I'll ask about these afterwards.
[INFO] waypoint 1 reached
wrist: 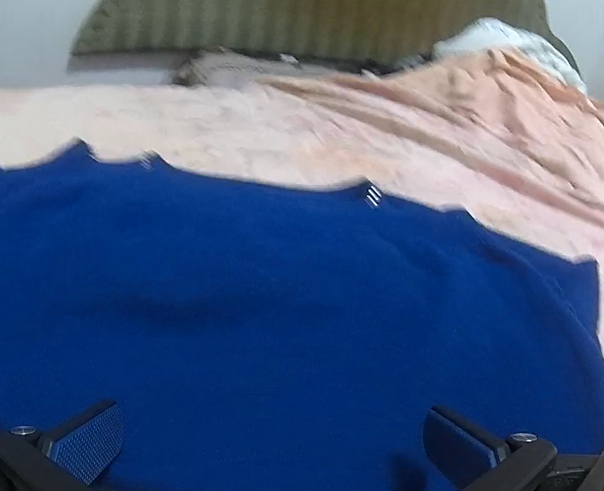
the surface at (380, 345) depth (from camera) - 20.1cm
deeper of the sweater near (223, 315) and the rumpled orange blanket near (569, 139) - the rumpled orange blanket
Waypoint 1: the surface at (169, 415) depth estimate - 16.1cm
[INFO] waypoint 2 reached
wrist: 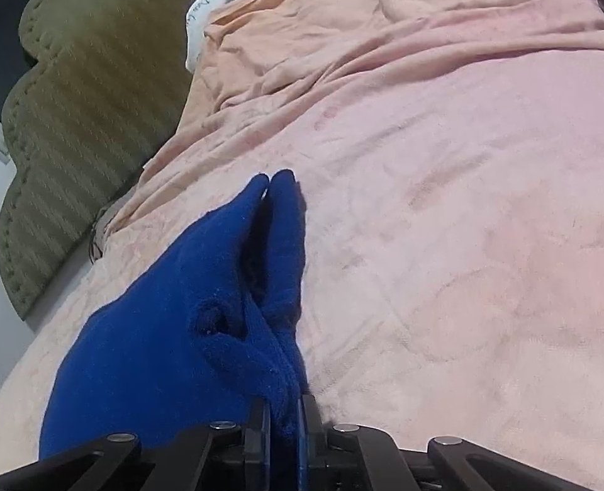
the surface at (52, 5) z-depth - 132.9cm
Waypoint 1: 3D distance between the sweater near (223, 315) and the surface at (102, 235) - 9.1cm
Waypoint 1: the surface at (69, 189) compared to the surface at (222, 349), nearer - the surface at (222, 349)
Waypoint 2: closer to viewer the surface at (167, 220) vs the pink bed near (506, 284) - the pink bed near (506, 284)
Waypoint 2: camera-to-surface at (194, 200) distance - 51.1cm
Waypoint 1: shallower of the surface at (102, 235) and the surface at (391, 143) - the surface at (102, 235)
